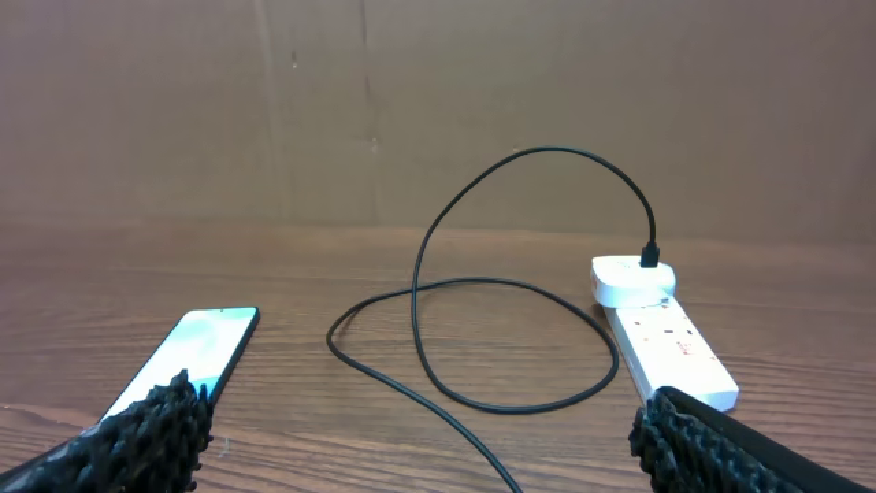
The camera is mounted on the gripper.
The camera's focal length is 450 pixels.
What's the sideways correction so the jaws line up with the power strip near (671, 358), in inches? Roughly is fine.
Close to 7 inches right.
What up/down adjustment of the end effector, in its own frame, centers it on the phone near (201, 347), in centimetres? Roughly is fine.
It's 18 centimetres down.
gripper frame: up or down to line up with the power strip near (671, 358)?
Go down.
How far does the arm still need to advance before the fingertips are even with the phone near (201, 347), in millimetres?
About 247 millimetres.
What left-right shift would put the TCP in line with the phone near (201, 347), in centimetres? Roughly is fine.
21 centimetres left, approximately.
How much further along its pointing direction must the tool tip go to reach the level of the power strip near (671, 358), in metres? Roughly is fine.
About 0.20 metres along the axis.
